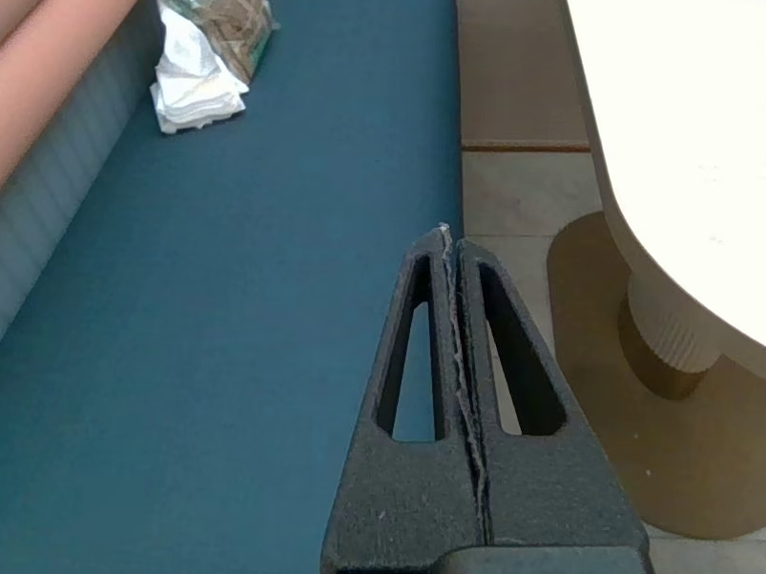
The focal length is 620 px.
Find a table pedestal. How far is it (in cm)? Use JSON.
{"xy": [691, 421], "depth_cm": 111.7}
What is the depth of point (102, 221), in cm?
85.2
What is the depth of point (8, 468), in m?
0.603
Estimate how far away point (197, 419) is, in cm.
63.1
